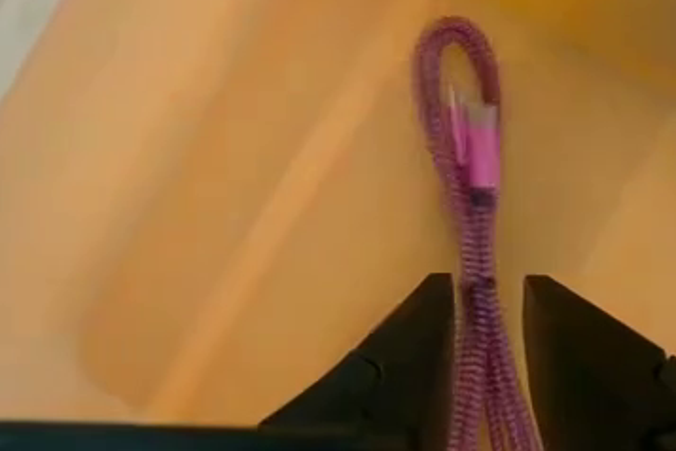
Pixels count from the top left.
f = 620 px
With the gripper as reference, the orange bin at pixel column 184, row 228 sits to the left.
Counting only the direction the gripper points, the orange bin at pixel column 184, row 228 is ahead of the jaw tips by 8 cm.
